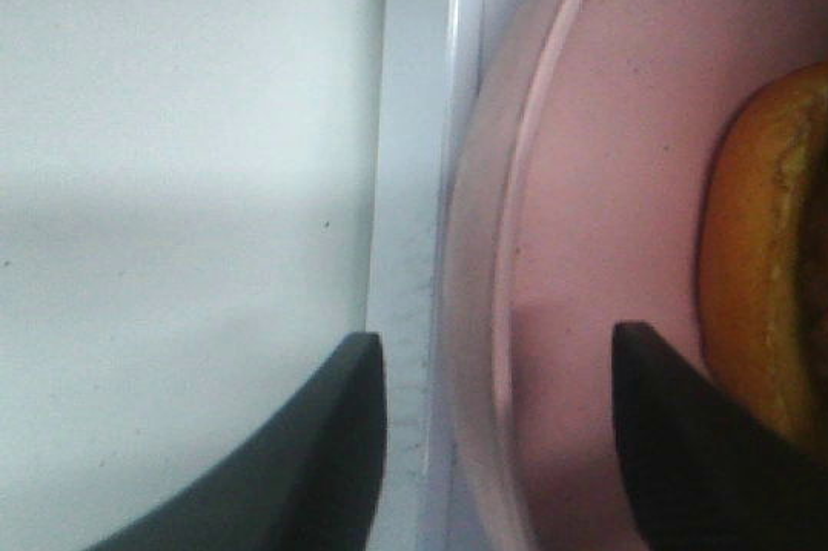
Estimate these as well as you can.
tool-frame move to the round pink plate at pixel (616,149): 31mm right / 13mm up / 73mm forward
the burger at pixel (801,284) sideways distance from gripper: 73mm right
sensor-to-burger at pixel (801,284) distance: 180mm
